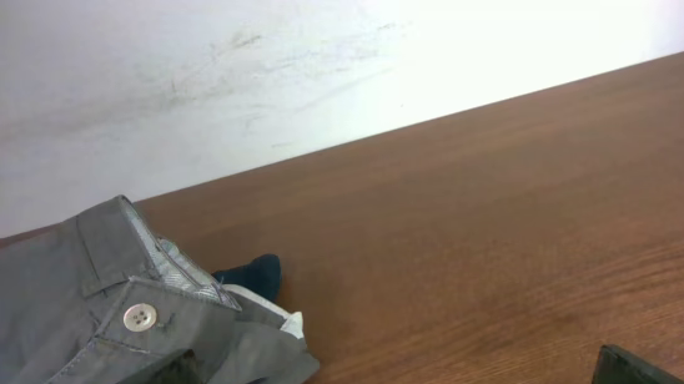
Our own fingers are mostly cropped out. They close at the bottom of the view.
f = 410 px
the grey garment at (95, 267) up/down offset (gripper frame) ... down: 8.3 cm
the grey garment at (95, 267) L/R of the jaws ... left
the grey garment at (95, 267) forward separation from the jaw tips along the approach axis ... 17.7 cm
